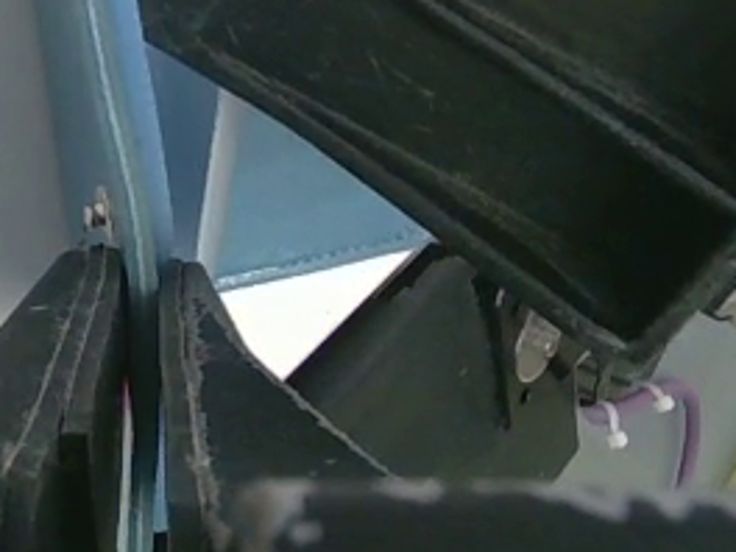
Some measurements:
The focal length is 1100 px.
### How far from the camera would you say point <692, 299> is?
(A) 14.4 centimeters
(B) 31.6 centimeters
(C) 3.0 centimeters
(D) 6.6 centimeters
A

### Distance from camera: which is greater, point <1, 338> or point <595, 405>?
(A) point <595, 405>
(B) point <1, 338>
A

### How far is point <592, 439> from where the picture was taken?
(A) 122.9 centimeters
(B) 28.6 centimeters
(C) 46.5 centimeters
(D) 75.6 centimeters
C

### For this image, is point <190, 43> less than 30 centimeters away from the camera?
(A) Yes
(B) No
A

### How long would a straight line from point <667, 478> to point <692, 299> be?
(A) 76.4 centimeters
(B) 14.0 centimeters
(C) 24.6 centimeters
(D) 43.4 centimeters
D

### Which of point <266, 347> and point <667, 478> is at the front, depth-wise?
(A) point <667, 478>
(B) point <266, 347>
B

